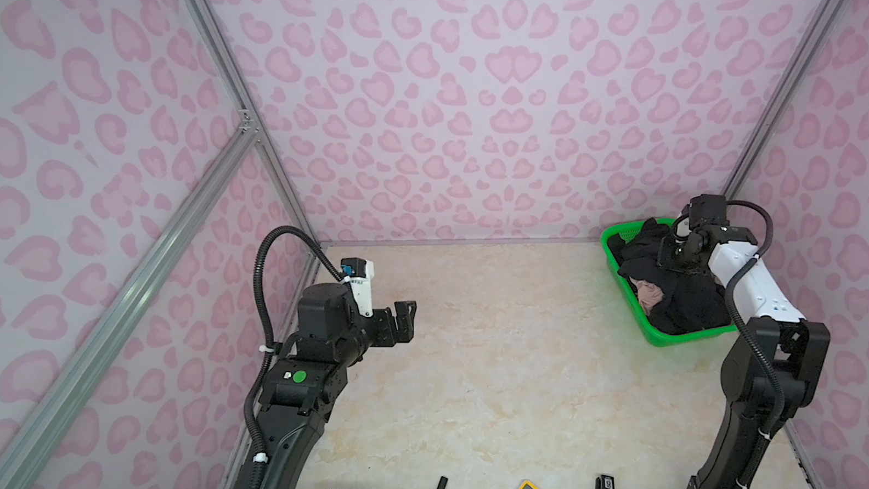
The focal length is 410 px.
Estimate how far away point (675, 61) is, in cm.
88.1
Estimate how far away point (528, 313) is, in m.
1.069
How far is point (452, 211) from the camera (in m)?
1.185
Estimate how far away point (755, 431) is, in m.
0.569
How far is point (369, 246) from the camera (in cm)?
123.7
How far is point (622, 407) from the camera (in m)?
0.905
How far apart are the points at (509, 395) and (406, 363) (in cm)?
25.6
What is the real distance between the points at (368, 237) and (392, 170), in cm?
26.6
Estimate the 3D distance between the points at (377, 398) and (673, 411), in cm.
65.9
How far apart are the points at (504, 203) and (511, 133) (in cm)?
21.4
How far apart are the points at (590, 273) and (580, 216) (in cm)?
17.4
